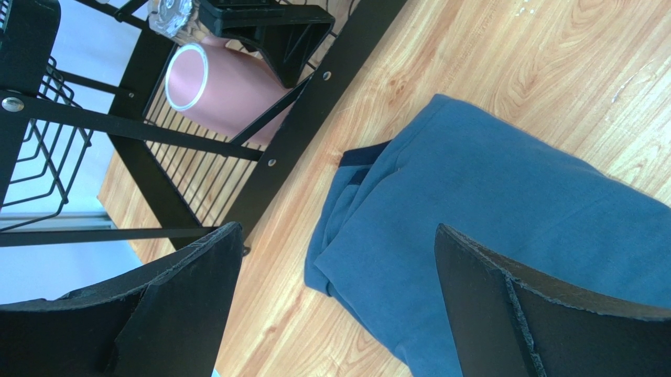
In the picture, is moving to the pink ceramic mug from the centre a move away from or towards the left edge?
=> towards
In the picture, is moving to the pink ceramic mug from the centre a move away from or towards the left edge?
=> towards
